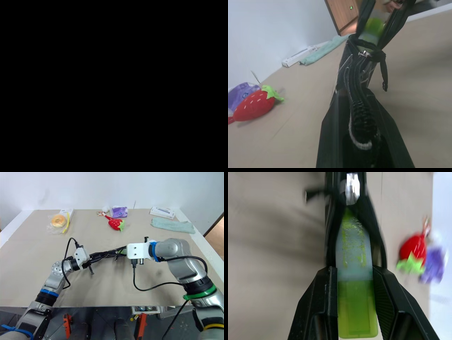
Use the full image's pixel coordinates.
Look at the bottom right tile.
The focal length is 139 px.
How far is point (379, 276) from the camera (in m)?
0.078
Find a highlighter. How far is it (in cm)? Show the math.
Pixel: (355, 287)
Opposite edges: (337, 274), (372, 272)
Size in pixels = √((372 - 337)² + (274 - 272)²) = 35 px
Actual size ≈ 2.2 cm
Distance = focal length × actual size / size in pixels = 139 × 2.2 / 35 = 8.7 cm
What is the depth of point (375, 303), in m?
0.086
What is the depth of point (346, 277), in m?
0.087
